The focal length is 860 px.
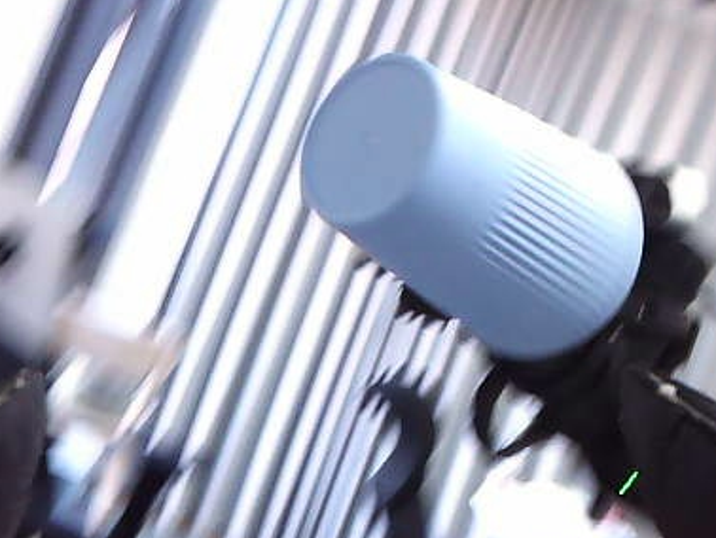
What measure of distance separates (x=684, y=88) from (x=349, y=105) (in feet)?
9.300

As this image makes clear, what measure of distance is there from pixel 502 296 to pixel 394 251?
0.204ft

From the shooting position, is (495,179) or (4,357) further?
(4,357)

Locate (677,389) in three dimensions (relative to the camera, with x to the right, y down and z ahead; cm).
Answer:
(4.4, 1.6, 12.1)

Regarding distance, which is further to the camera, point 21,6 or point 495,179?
point 21,6

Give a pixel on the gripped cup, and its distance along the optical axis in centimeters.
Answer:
(472,203), 41.6 centimeters

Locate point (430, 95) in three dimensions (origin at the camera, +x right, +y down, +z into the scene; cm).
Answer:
(3.5, -8.3, 41.0)

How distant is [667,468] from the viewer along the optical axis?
4.73 inches

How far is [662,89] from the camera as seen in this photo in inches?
117.44

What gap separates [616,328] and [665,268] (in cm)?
4.8

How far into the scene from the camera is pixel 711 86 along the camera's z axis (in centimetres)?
298.7

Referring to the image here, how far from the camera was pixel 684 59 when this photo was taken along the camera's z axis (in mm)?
2976

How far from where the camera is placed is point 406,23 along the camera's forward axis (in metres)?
2.911

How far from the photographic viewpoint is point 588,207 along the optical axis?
0.443 metres

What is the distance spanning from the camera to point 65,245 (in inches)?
47.81

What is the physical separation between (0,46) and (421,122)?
1075 millimetres

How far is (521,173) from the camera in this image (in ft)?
1.397
